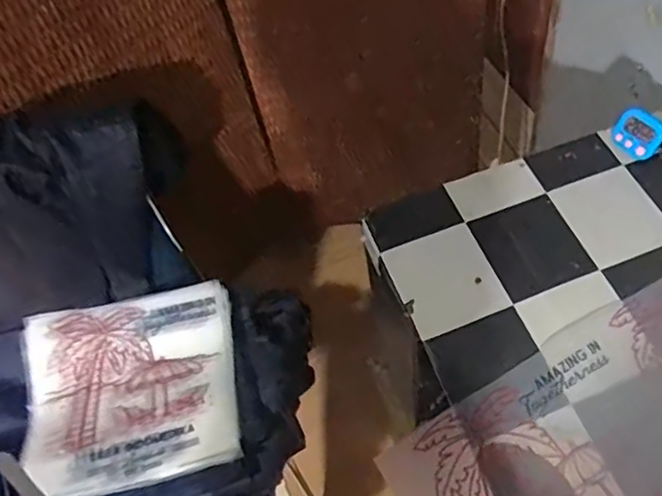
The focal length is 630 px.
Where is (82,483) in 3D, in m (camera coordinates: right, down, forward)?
(-0.354, 0.343, 0.965)

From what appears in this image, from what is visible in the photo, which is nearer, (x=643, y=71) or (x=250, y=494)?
(x=250, y=494)

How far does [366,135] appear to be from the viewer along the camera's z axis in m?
1.583

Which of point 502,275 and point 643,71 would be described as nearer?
point 502,275

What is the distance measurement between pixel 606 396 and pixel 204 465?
59.1 centimetres

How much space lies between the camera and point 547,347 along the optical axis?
73.3 cm

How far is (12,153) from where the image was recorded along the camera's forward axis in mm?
943

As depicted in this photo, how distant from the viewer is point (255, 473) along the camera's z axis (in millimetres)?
1006

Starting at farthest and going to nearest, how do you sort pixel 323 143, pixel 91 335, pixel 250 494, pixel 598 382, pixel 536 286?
pixel 323 143
pixel 91 335
pixel 250 494
pixel 536 286
pixel 598 382

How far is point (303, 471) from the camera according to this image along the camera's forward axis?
4.796ft

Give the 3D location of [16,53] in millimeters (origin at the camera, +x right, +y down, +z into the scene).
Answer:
(-450, -283, 983)

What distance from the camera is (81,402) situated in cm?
107.9

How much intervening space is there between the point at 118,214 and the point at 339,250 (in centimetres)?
83.1

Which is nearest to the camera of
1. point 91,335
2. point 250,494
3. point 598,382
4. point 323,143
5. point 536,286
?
point 598,382

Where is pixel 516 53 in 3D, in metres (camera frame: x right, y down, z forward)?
(0.502, -0.524, 1.640)

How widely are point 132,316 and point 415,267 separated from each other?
54.5 cm

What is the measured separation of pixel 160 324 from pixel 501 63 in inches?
37.78

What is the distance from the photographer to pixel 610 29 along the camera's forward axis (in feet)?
3.876

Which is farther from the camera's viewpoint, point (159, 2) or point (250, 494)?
point (159, 2)

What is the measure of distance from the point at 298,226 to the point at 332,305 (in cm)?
24.7

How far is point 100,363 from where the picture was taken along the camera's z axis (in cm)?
110.4

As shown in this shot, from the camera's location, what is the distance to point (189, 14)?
4.046ft

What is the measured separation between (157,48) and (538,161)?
740 millimetres
